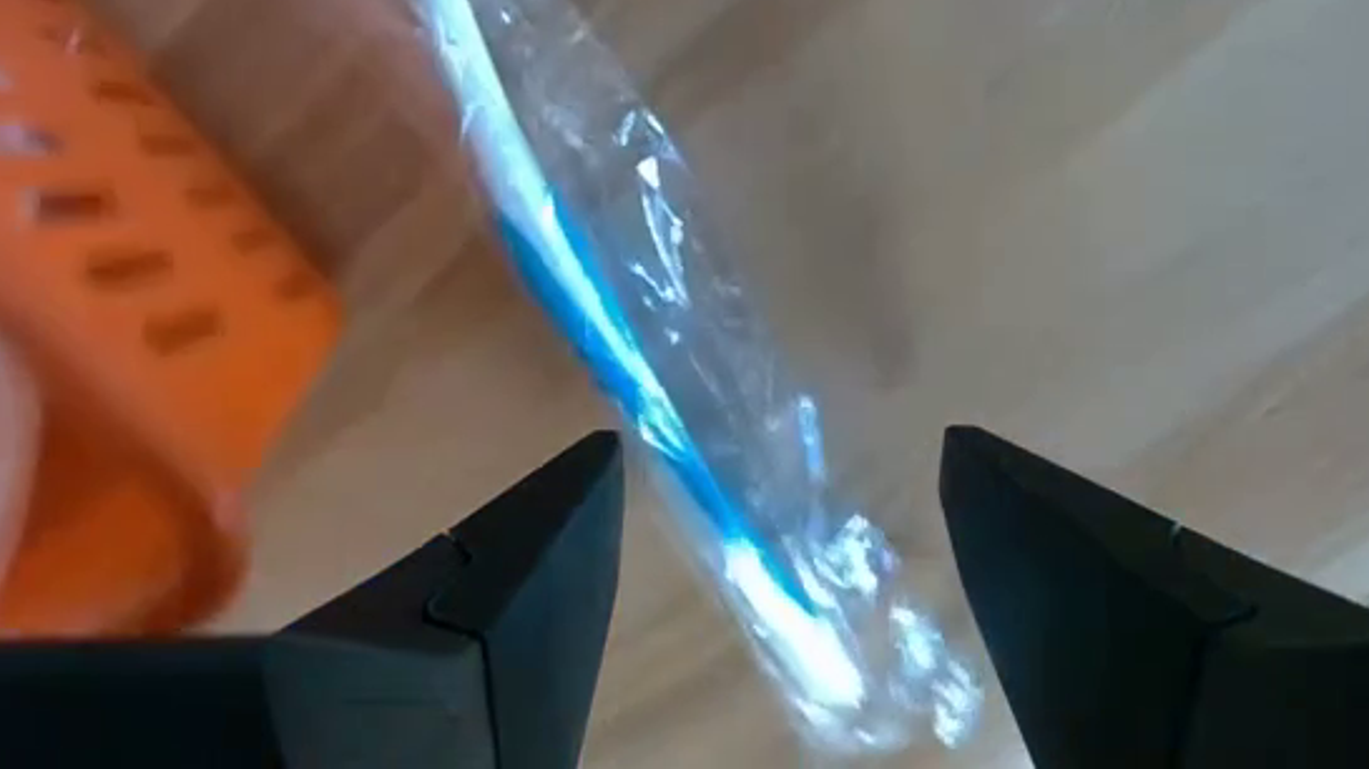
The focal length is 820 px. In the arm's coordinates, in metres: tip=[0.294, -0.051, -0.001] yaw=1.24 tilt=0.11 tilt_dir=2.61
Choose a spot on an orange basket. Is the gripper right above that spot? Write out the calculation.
Orange basket: pixel (154, 219)
Spot straight below the gripper: (796, 452)
Error right in the image ≈ -0.070 m
Error up in the image ≈ 0.033 m
Image right, in the arm's axes = (cos(yaw), sin(yaw)) = (cos(1.24), sin(1.24)) = (0.325, 0.946)
Image up, in the arm's axes = (-sin(yaw), cos(yaw)) = (-0.946, 0.325)
Move = error right × image right + error up × image up = -0.070 × (0.325, 0.946) + 0.033 × (-0.946, 0.325) = (-0.054, -0.055) m
New position = tip + move = (0.294, -0.051) + (-0.054, -0.055) = (0.240, -0.106) m
Length of the move = √((-0.054)² + (-0.055)²) = 0.077 m
Lined up (within 0.02 m)? 0.077 ≥ 0.02, so no
